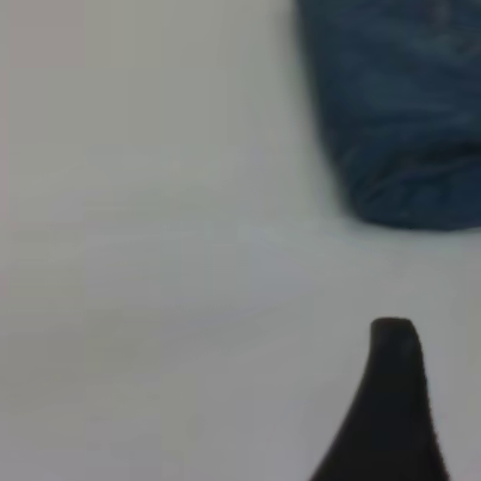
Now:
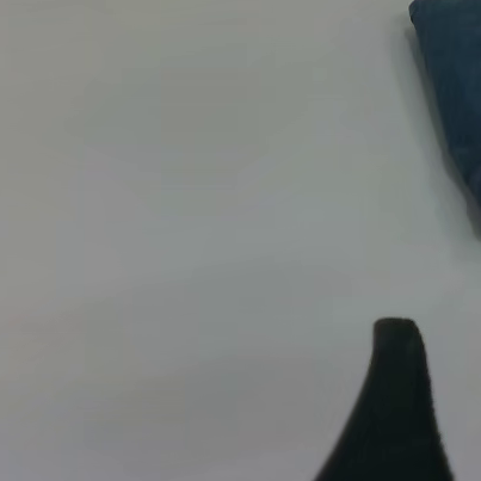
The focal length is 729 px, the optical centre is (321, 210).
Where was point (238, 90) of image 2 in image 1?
[123, 55]
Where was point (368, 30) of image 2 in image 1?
[255, 6]
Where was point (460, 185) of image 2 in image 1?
[330, 166]
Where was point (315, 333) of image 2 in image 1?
[188, 298]
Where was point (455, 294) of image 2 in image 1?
[318, 266]
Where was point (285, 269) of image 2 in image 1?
[163, 236]
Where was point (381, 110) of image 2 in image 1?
[263, 88]
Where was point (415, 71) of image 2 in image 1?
[298, 52]
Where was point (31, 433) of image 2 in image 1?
out of view
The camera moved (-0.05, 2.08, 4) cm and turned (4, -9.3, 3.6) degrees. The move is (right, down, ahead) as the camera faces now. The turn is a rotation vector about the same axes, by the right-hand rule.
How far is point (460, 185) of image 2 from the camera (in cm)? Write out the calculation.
In image 1: (330, 166)
Lens distortion: small
With the camera's turn undone = (330, 166) rotated by (-4, 9.3, -3.6) degrees = (448, 213)
Parallax in y = 213 - 185 = 28 px
Pixels from centre = 213 - 210 = 3 px
Depth = (focal length · move down - pixels from centre · move ahead) / parallax = (729 · 2.08 - 3 · 4) / 28 = (1516.32 - 12) / 28 = 1504.32 / 28 = 53.7 cm
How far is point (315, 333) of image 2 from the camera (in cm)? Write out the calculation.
In image 1: (188, 298)
Lens distortion: small
With the camera's turn undone = (188, 298) rotated by (-4, 9.3, -3.6) degrees = (314, 353)
Parallax in y = 353 - 333 = 20 px
Pixels from centre = 353 - 210 = 143 px
Depth = (focal length · move down - pixels from centre · move ahead) / parallax = (729 · 2.08 - 143 · 4) / 20 = (1516.32 - 572) / 20 = 944.32 / 20 = 47.2 cm
